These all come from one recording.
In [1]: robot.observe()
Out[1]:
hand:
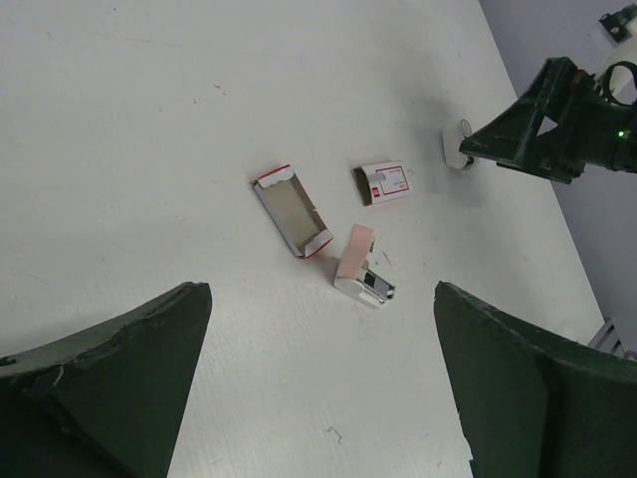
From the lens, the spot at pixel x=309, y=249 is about 31.3 centimeters away.
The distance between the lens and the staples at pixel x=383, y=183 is 39.1 centimeters.
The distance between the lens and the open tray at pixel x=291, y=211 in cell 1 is 32.6 centimeters.
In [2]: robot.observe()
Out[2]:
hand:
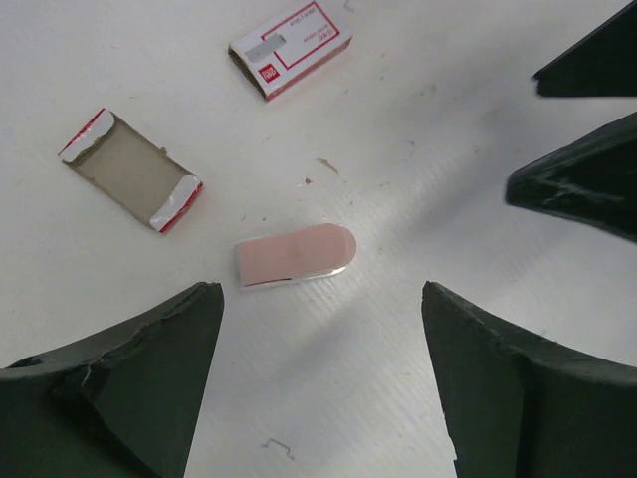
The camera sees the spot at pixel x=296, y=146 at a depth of 24.2 centimeters.
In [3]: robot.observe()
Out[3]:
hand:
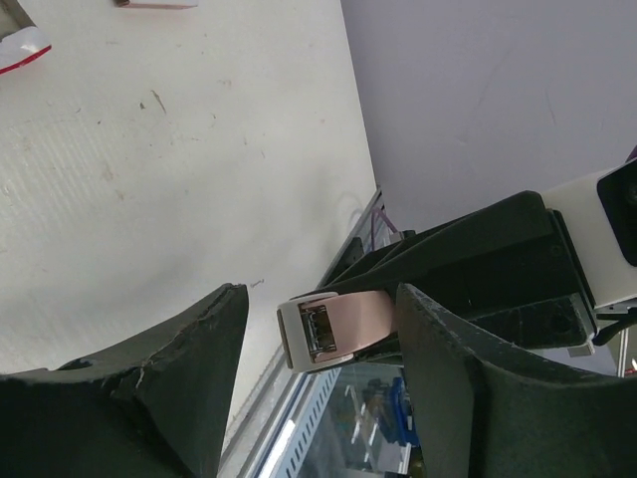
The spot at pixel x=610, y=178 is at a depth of 17.2 centimeters.
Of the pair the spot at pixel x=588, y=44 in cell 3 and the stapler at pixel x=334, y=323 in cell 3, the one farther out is the spot at pixel x=588, y=44 in cell 3.
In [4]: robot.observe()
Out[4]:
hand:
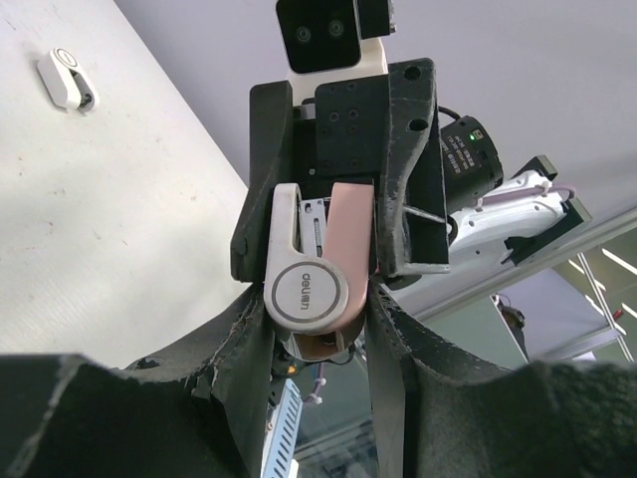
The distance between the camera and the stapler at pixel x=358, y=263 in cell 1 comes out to 29.0 centimeters.
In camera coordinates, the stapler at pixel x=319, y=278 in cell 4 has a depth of 12.0 centimeters.
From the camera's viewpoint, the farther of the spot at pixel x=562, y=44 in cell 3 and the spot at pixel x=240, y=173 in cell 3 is the spot at pixel x=562, y=44 in cell 3.
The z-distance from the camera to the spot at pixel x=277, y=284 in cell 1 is 30.1 centimeters.
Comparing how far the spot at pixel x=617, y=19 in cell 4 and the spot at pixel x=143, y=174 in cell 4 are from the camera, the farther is the spot at pixel x=617, y=19 in cell 4.
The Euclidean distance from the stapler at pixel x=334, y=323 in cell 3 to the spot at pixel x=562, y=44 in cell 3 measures 65.0 centimeters.
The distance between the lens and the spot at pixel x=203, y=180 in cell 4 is 60.2 centimeters.
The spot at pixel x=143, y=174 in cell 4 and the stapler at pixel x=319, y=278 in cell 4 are 42.2 centimeters apart.
